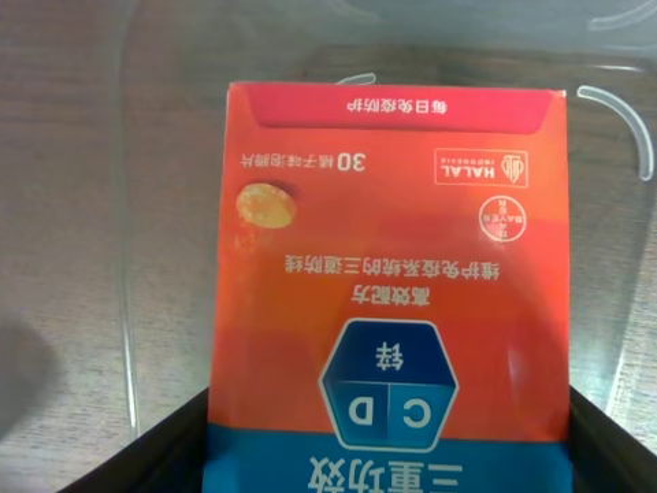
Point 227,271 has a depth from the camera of 3 inches.
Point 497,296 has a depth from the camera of 3 inches.
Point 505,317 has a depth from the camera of 3 inches.
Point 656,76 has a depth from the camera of 4 inches.
